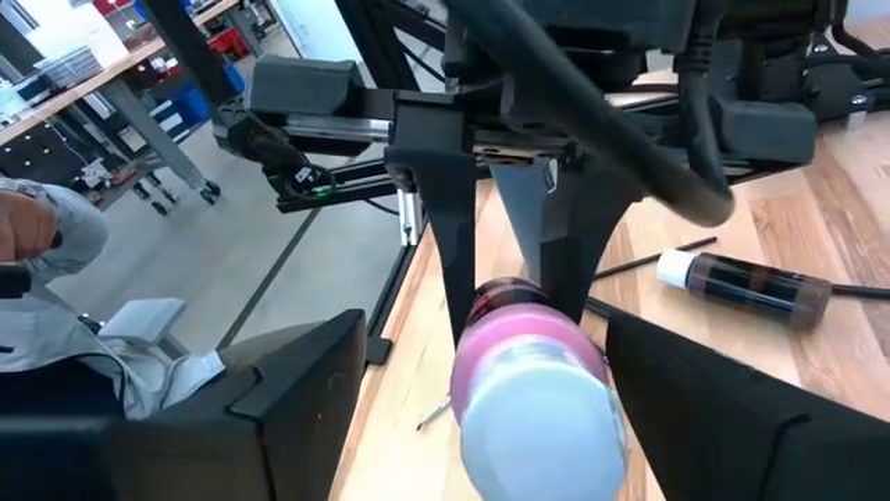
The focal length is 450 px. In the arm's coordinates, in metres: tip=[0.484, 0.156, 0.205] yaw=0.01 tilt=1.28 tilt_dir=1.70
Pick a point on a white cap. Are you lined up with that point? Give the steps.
White cap: at (675, 267)
Spot straight below the gripper: (488, 328)
Gap right in the image ≈ 0.097 m
Gap up in the image ≈ 0.178 m
Image right, in the arm's axes = (cos(yaw), sin(yaw)) = (cos(0.01), sin(0.01)) = (1.000, 0.010)
Image up, in the arm's axes = (-sin(yaw), cos(yaw)) = (-0.010, 1.000)
Move = gap right · image right + gap up · image up = 0.097 · (1.000, 0.010) + 0.178 · (-0.010, 1.000) = (0.095, 0.179) m
Target = tip + move = (0.484, 0.156) + (0.095, 0.179) = (0.579, 0.335) m
Length of the move = √(0.095² + 0.179²) = 0.203 m
Lined up (within 0.02 m)? 0.203 ≥ 0.02, so no
